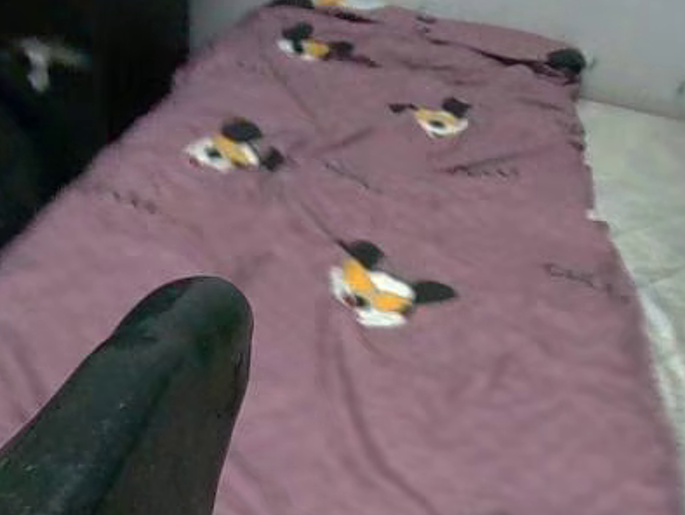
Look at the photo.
* **estimated depth of pixel (376, 127):** 102.4cm
* **true distance pixel (233, 481) to pixel (536, 72):** 99.0cm
* **pixel (647, 432) observed depth:** 56.0cm
* **depth of pixel (303, 280):** 70.6cm
* **distant one of pixel (470, 220), pixel (536, 72):** pixel (536, 72)
